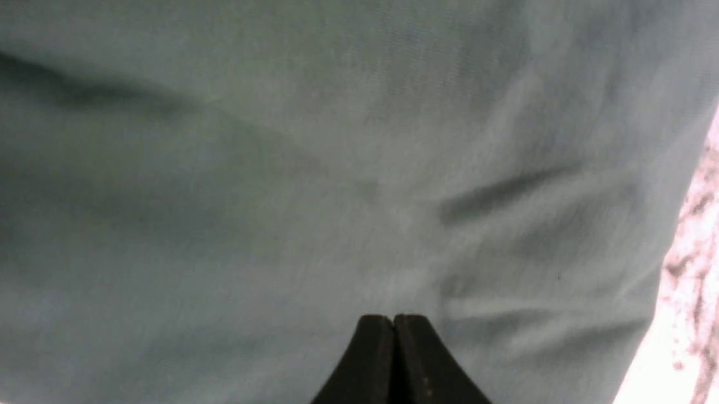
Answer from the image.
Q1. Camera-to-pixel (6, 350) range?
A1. 23.1 cm

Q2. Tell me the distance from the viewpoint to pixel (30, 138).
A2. 20.5 cm

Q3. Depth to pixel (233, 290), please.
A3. 20.4 cm

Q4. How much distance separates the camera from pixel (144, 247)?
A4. 20.6 cm

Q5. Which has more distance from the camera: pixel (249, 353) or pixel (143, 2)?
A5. pixel (249, 353)

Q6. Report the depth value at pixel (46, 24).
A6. 18.9 cm

